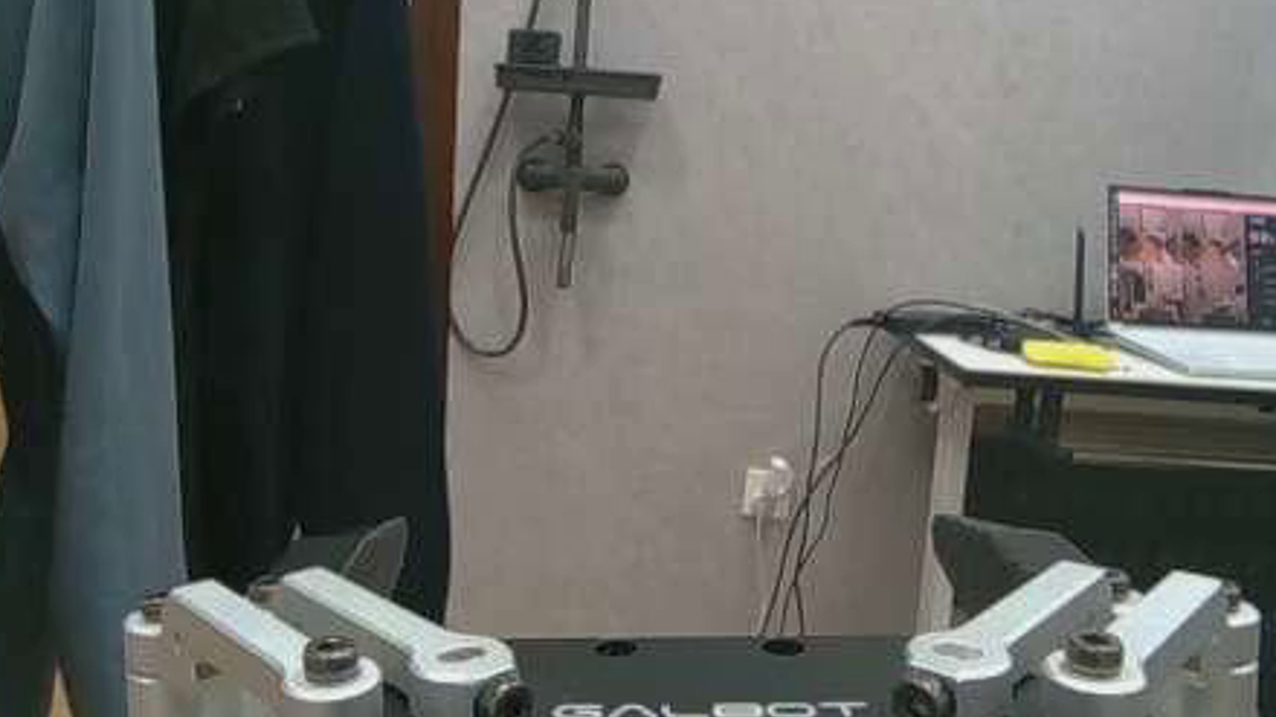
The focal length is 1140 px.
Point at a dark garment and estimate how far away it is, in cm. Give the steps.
Position in the image: (323, 428)
Endpoints: (213, 203), (424, 203)
Size in the image = 424 - 213 = 211 px
Physical size ≈ 14.7 cm
Depth = focal length · physical size / size in the image = 1140 · 14.7 / 211 = 79.4 cm
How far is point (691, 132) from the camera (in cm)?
195.2
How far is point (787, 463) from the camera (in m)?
2.02
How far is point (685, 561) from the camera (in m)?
2.04
